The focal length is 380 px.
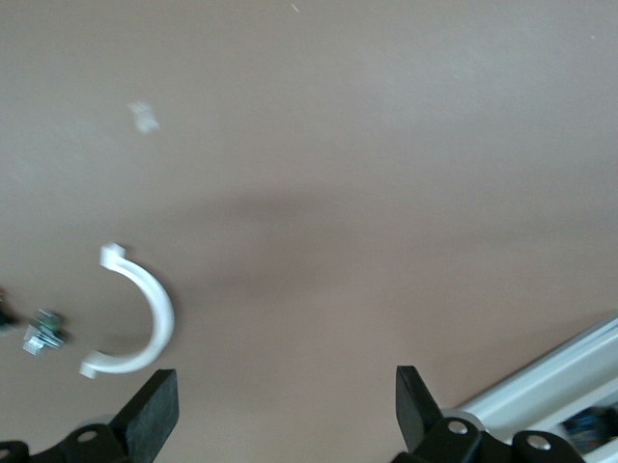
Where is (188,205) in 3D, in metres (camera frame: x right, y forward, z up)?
(-0.154, 0.466, 0.037)

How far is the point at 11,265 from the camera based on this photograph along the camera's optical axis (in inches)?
19.60

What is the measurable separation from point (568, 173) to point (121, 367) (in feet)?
2.043

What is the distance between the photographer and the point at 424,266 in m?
0.473

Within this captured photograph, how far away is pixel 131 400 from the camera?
0.124 metres

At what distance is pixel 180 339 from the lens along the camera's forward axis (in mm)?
515

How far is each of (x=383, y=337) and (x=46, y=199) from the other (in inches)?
18.56

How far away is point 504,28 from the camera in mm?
400

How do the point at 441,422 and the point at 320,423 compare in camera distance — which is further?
the point at 320,423

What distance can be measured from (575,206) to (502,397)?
26.3 cm

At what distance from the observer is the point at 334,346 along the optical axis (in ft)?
1.666

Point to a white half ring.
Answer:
(162,314)

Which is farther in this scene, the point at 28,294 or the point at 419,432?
the point at 28,294

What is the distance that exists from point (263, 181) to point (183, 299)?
193 millimetres

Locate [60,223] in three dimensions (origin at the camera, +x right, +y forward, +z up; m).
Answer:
(-0.325, 0.479, 0.016)

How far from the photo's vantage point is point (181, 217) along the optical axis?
1.544ft

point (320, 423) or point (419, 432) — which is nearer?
point (419, 432)

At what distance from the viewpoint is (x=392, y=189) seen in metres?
0.450
